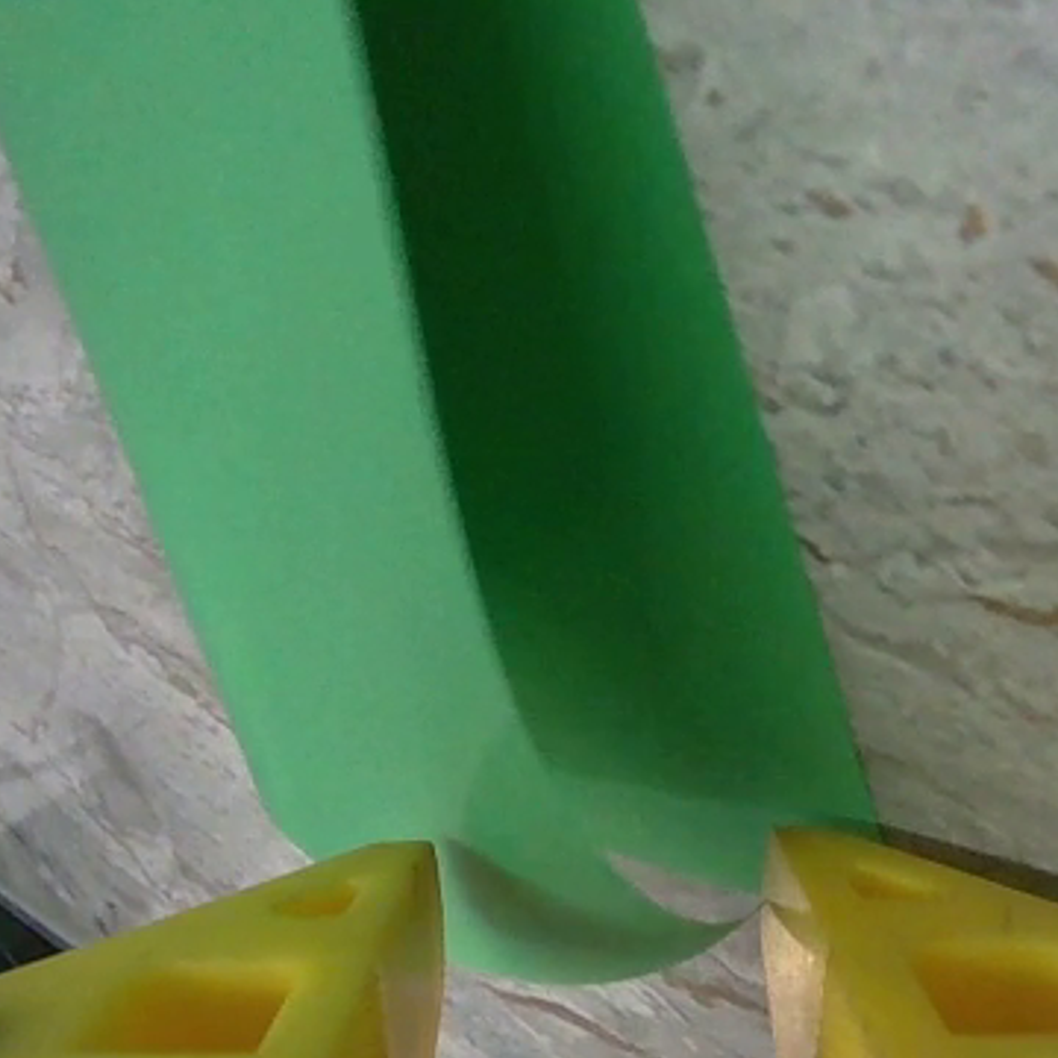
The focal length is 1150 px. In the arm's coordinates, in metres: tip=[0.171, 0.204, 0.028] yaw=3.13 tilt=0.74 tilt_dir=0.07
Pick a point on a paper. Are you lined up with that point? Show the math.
Paper: at (298, 16)
Where the gripper would land, going straight down: (708, 796)
Offset right in the image ~ -0.044 m
Offset up in the image ~ 0.062 m
Image right, in the arm's axes = (cos(yaw), sin(yaw)) = (cos(3.13), sin(3.13)) = (-1.000, 0.012)
Image up, in the arm's axes = (-sin(yaw), cos(yaw)) = (-0.012, -1.000)
Move = offset right * image right + offset up * image up = -0.044 * (-1.000, 0.012) + 0.062 * (-0.012, -1.000) = (0.043, -0.063) m
Goal = tip + move = (0.171, 0.204) + (0.043, -0.063) = (0.214, 0.141) m
Distance to move = sqrt(0.043**2 + (-0.063)**2) = 0.076 m
Lined up (within 0.02 m)? 0.076 >= 0.02, so no
